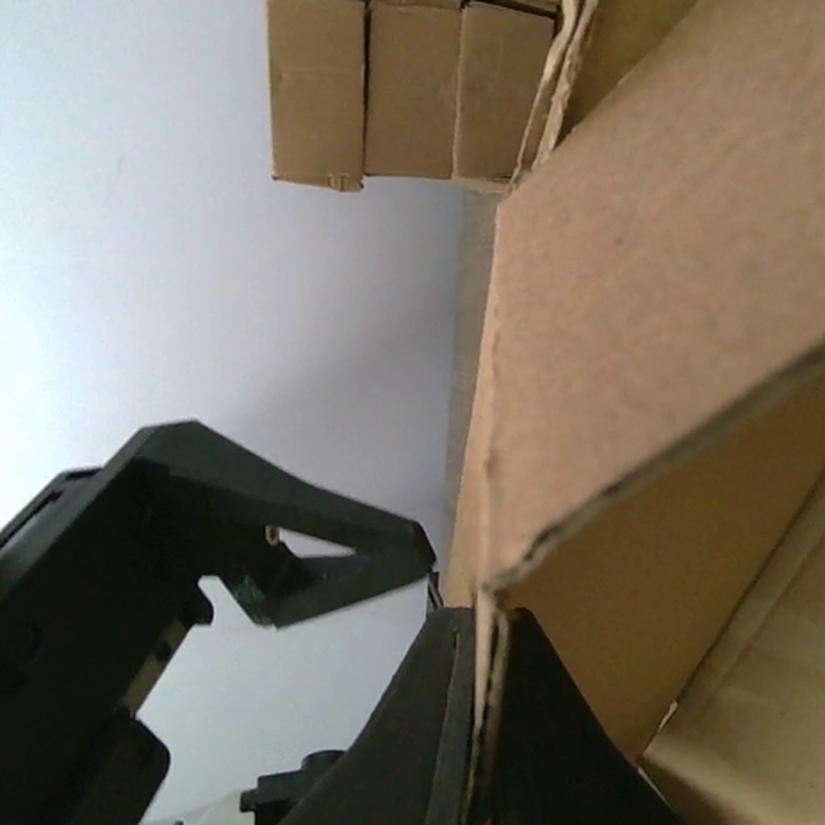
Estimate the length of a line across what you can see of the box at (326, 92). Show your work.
Actual size ~ 4.9 cm
Edge pixels: (271, 92), (364, 92)
Size in pixels = 364 - 271 = 93 px
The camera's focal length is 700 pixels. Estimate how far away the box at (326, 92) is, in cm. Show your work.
Depth = focal length * actual size / size in pixels = 700 * 4.9 / 93 = 36.9 cm
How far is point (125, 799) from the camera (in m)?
0.17
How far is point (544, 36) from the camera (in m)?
0.39
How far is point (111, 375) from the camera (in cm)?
62.4
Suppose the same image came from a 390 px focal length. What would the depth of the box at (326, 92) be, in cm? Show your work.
Depth = focal length * actual size / size in pixels = 390 * 4.9 / 93 = 20.5 cm
